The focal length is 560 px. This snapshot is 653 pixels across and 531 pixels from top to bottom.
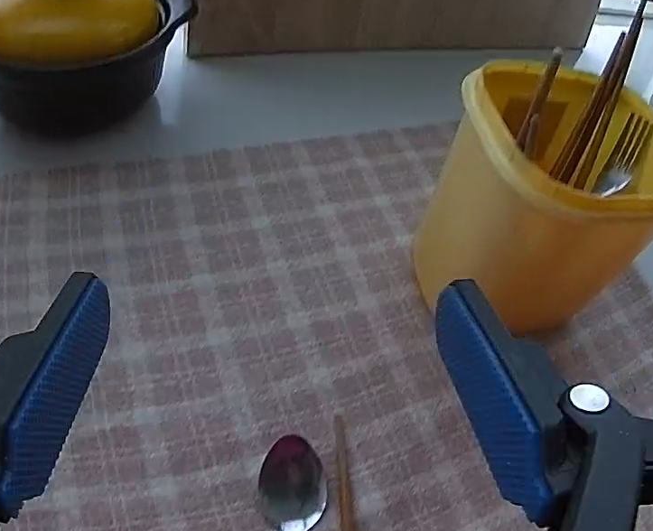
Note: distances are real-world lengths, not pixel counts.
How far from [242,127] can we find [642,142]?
30.0 cm

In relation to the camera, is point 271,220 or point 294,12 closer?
point 271,220

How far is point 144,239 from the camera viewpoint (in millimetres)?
341

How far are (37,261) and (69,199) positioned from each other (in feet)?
0.179

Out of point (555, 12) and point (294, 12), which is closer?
point (294, 12)

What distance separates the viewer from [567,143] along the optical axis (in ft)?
1.094

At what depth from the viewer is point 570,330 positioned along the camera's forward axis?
1.230 ft

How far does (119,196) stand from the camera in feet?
1.169

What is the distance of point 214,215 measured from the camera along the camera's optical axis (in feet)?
1.202

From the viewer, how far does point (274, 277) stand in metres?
0.349

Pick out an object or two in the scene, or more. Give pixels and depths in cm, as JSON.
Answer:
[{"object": "worktop", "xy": [311, 94], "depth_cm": 47.5}, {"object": "metal spoon", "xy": [296, 527], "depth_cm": 25.7}, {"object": "yellow lid", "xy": [66, 58], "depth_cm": 31.9}, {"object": "utensil holder", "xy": [545, 202], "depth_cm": 23.9}, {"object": "pink checked cloth", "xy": [173, 248], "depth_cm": 34.3}]

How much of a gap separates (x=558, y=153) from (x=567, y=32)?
409 mm

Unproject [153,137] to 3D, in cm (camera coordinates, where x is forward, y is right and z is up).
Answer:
(39.9, -13.1, 9.5)

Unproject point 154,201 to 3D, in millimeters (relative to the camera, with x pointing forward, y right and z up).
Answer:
(360, -115, 41)

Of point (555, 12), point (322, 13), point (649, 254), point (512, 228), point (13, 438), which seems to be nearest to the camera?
point (13, 438)

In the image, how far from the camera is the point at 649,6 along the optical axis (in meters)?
0.874

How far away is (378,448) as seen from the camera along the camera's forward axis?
29.7 cm

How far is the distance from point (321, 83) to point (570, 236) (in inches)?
12.07
